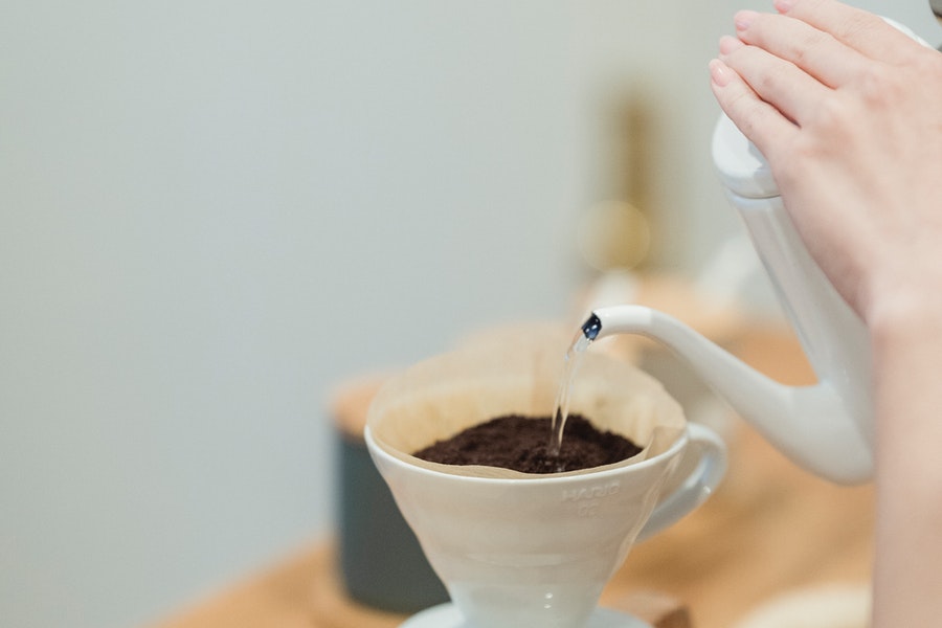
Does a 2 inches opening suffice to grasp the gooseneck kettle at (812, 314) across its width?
no
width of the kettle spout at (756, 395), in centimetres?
~1.8 centimetres
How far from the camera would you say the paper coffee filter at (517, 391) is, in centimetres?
~65.0 centimetres
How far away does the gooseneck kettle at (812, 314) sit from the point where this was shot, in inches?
~25.0 inches
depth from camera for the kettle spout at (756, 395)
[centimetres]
~65.5 centimetres
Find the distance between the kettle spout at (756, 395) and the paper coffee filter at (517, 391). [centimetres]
~9.2 centimetres
